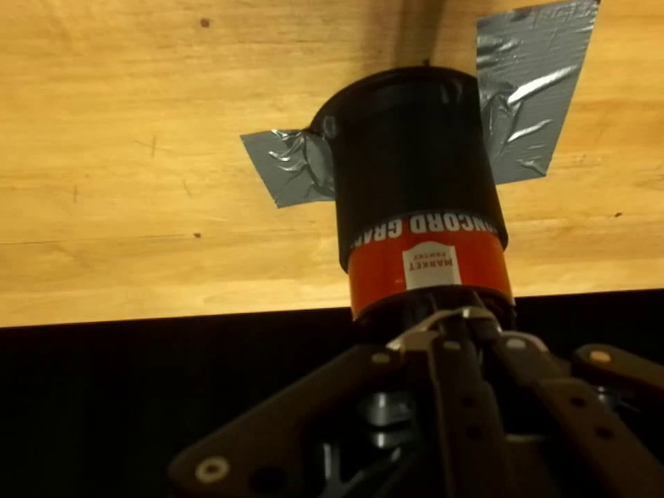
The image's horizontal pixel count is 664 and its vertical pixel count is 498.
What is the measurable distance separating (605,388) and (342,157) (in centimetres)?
16.0

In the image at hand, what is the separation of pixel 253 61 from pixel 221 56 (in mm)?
13

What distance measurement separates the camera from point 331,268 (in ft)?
1.350

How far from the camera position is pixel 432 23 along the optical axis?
0.205 meters

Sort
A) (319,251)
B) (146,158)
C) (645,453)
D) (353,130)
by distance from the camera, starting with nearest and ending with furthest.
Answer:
(645,453)
(353,130)
(146,158)
(319,251)

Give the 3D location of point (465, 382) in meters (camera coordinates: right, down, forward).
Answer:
(0.027, 0.027, 0.101)

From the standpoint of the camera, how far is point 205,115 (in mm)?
249

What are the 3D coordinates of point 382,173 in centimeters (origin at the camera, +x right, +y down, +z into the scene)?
(2.2, -3.3, 22.1)

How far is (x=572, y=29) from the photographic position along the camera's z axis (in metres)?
0.210

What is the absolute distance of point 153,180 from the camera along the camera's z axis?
29.4 cm

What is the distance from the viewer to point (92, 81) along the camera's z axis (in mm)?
227

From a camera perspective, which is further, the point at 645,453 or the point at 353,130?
the point at 353,130

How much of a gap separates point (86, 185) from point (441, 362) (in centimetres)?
25.1

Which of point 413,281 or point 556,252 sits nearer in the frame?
point 413,281

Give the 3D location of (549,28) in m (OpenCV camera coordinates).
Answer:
(0.092, -0.093, 0.209)

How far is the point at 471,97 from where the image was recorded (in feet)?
0.783

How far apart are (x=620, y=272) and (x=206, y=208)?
36.7 cm

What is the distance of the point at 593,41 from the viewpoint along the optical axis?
8.51 inches

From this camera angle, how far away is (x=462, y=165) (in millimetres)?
222

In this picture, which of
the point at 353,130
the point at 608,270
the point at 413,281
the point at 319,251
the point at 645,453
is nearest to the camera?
the point at 645,453

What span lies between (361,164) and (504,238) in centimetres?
7.5

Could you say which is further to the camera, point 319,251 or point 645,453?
point 319,251

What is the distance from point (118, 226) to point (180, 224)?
3.9 cm
